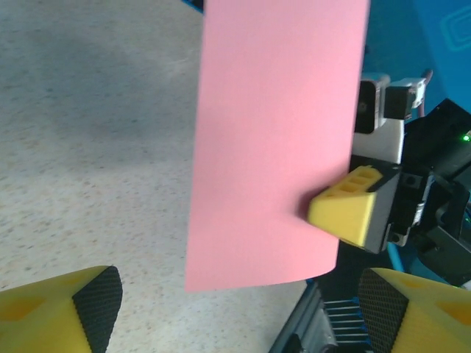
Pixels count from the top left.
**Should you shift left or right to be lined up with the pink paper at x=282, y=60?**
That's right.

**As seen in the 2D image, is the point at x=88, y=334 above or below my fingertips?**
The point at x=88, y=334 appears below the fingertips in the 2D image.

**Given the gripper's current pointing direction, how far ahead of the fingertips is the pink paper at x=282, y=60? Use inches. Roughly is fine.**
Approx. 4 in.

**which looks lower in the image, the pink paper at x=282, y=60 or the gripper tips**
In the image, the gripper tips appear lower than the pink paper at x=282, y=60.

